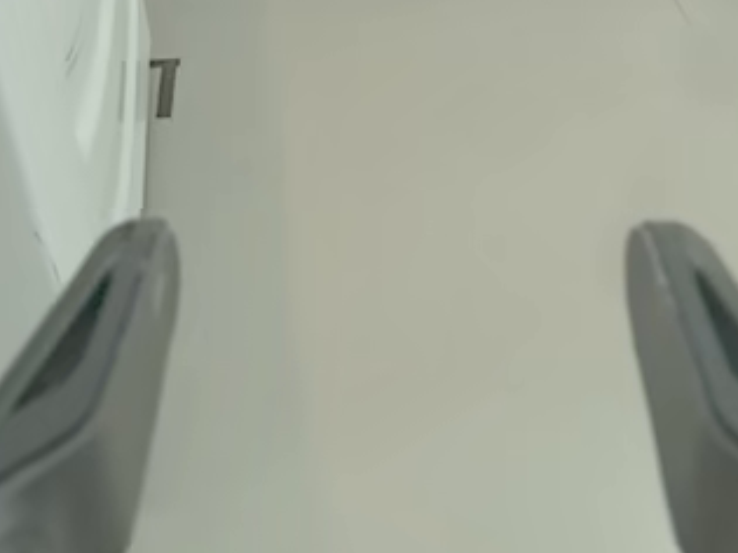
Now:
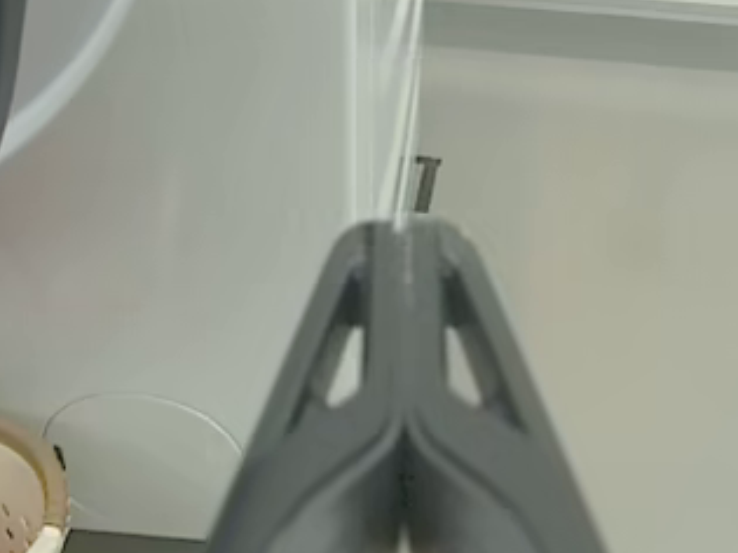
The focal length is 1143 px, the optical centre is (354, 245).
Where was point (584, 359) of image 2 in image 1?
[344, 242]
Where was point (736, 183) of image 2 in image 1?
[479, 37]
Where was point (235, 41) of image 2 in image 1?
out of view
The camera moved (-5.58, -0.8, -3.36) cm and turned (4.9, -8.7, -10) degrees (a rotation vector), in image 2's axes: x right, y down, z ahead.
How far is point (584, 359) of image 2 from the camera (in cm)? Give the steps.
Match in image 1: (344, 242)
Lens distortion: small
With the camera's turn undone = (344, 242) rotated by (-4.9, 8.7, 10) degrees = (510, 354)
Parallax in x = 510 - 584 = -74 px
Pixels from centre = 510 - 354 = 156 px
Depth = (focal length × move right - pixels from centre × move ahead) / parallax = (1143 × (-5.58) - 156 × (-3.36)) / (-74) = (-6377.94 - (-524.16)) / (-74) = -5853.78 / (-74) = 79.1 cm
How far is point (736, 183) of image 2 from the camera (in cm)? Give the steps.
Match in image 1: (479, 37)
Lens distortion: small
With the camera's turn undone = (479, 37) rotated by (-4.9, 8.7, 10) degrees = (683, 172)
Parallax in x = 683 - 736 = -53 px
Pixels from centre = 683 - 354 = 329 px
Depth = (focal length × move right - pixels from centre × move ahead) / parallax = (1143 × (-5.58) - 329 × (-3.36)) / (-53) = (-6377.94 - (-1105.44)) / (-53) = -5272.5 / (-53) = 99.5 cm
